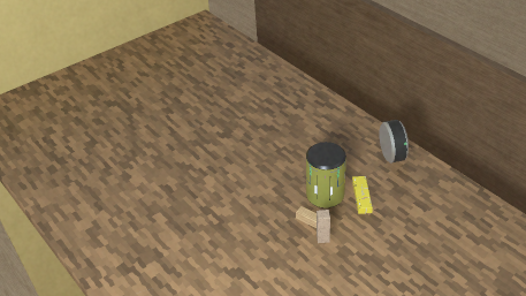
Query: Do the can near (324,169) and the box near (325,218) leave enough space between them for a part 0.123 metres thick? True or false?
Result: false
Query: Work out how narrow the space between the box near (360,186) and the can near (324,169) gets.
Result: ~0.020 metres
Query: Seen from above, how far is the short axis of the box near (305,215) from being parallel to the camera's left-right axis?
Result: ~51 degrees
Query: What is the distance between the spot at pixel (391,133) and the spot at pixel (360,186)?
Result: ~0.122 metres
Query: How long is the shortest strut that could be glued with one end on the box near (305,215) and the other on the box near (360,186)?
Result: ~0.068 metres
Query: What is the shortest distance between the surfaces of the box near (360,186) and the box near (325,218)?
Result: ~0.075 metres
